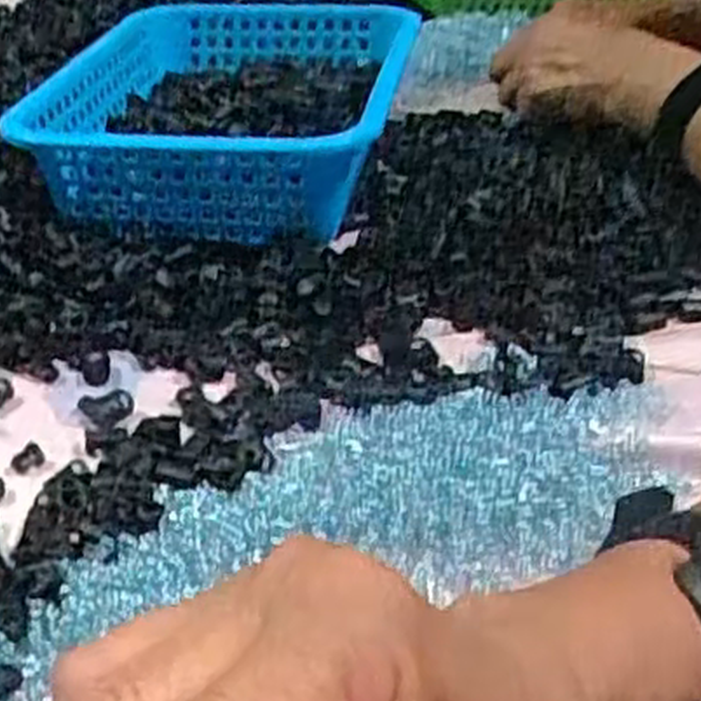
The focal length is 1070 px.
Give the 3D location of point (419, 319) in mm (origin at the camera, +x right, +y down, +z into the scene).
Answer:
(35, -16, 557)

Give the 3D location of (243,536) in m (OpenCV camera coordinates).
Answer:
(-0.042, 0.072, 0.414)

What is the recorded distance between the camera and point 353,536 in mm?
416

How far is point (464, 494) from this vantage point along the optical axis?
1.405 ft

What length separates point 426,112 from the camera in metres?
0.814

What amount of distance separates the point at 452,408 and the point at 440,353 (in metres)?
0.058

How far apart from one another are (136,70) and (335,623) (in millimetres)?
632

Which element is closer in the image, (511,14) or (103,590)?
(103,590)

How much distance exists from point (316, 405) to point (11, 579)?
162mm

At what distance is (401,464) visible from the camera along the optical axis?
44.2 centimetres

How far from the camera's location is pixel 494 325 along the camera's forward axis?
1.794 ft

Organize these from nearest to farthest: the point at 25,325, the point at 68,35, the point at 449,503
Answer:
the point at 449,503
the point at 25,325
the point at 68,35

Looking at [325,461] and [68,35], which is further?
[68,35]

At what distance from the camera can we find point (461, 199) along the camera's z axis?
0.615 metres

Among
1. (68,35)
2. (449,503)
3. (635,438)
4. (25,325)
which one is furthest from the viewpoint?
(68,35)

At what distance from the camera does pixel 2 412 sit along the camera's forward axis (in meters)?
0.498

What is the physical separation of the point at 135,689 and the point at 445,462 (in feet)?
0.819

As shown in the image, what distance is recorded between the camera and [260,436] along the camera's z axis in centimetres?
47.1

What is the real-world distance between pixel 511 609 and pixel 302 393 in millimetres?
232

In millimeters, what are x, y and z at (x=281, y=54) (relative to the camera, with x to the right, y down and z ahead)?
(-51, -217, 783)

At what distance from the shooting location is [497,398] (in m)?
0.486

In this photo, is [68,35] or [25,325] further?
[68,35]

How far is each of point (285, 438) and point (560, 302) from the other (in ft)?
0.569
